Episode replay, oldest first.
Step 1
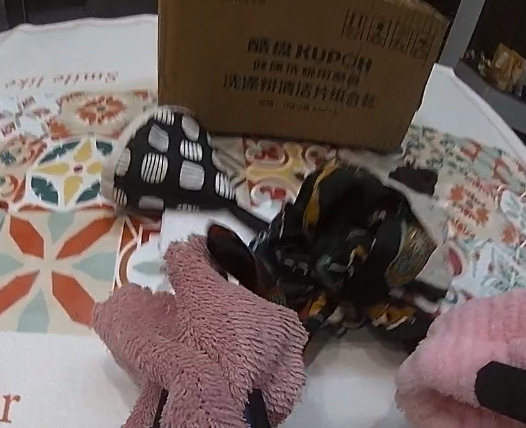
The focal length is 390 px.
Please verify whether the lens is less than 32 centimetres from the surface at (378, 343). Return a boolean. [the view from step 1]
true
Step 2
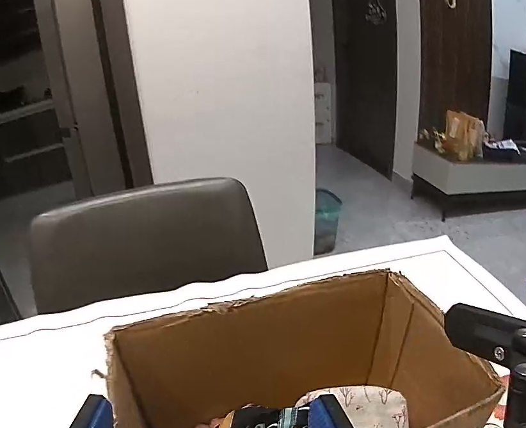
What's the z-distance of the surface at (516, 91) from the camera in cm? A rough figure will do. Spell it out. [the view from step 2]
two hundred thirty-eight centimetres
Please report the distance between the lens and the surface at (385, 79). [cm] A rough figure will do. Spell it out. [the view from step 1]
thirty-two centimetres
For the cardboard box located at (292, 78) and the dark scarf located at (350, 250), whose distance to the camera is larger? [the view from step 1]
the cardboard box
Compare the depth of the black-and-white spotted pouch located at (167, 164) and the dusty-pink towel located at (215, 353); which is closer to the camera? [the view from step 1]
the dusty-pink towel
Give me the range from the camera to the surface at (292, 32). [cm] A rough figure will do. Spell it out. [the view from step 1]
twenty-eight centimetres
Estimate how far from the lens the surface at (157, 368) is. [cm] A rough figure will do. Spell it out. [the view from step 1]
ten centimetres
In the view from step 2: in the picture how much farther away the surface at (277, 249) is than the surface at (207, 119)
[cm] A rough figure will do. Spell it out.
twenty-nine centimetres
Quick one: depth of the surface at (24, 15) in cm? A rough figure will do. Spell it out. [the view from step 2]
two hundred fifty-two centimetres
